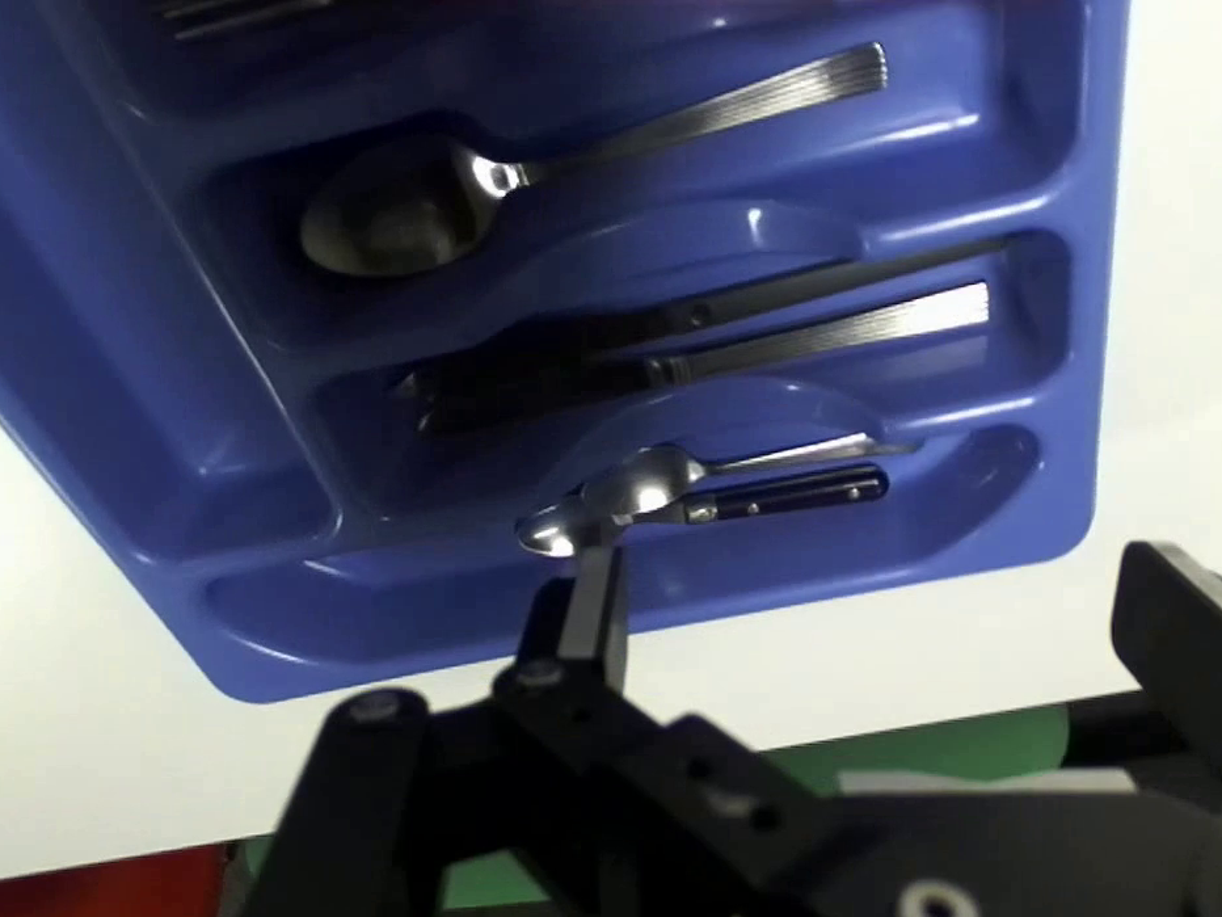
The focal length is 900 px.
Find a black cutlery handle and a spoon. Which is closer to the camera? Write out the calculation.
Black cutlery handle: at (843, 487), depth ~ 35.4 cm
Spoon: at (400, 214), depth ~ 27.2 cm
Depths: 27.2 < 35.4
Answer: spoon
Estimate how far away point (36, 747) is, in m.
0.450
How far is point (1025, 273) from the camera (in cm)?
29.1
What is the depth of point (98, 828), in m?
0.491
